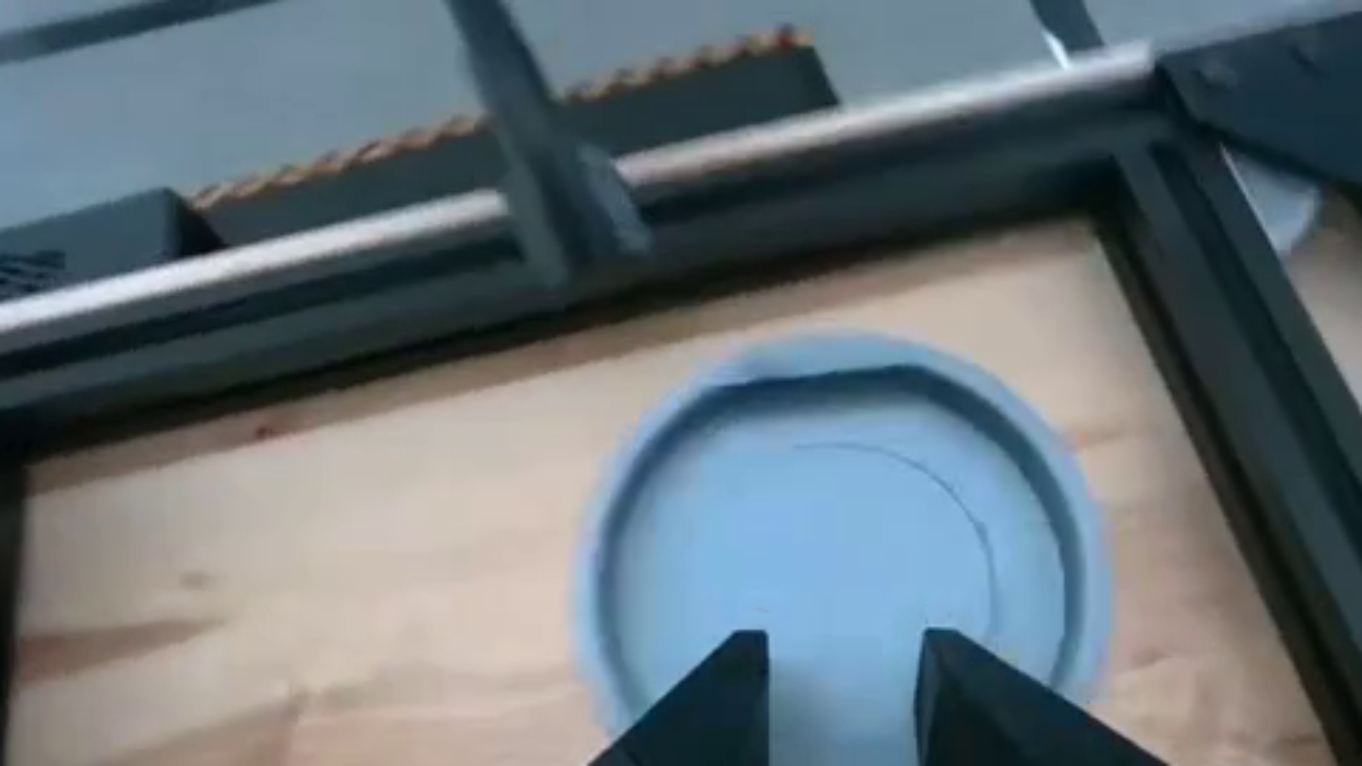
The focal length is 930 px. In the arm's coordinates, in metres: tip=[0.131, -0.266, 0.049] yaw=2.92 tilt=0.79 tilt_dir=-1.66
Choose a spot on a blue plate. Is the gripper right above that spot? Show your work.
Blue plate: at (832, 540)
Going straight down, the gripper lands at: (855, 704)
Error right in the image ≈ -0.002 m
Error up in the image ≈ 0.023 m
Image right, in the arm's axes = (cos(yaw), sin(yaw)) = (cos(2.92), sin(2.92)) = (-0.976, 0.220)
Image up, in the arm's axes = (-sin(yaw), cos(yaw)) = (-0.220, -0.976)
Move = error right × image right + error up × image up = -0.002 × (-0.976, 0.220) + 0.023 × (-0.220, -0.976) = (-0.003, -0.023) m
New position = tip + move = (0.131, -0.266) + (-0.003, -0.023) = (0.128, -0.289) m
Distance to move = √((-0.003)² + (-0.023)²) = 0.023 m
Lined up (within 0.02 m)? 0.023 ≥ 0.02, so no
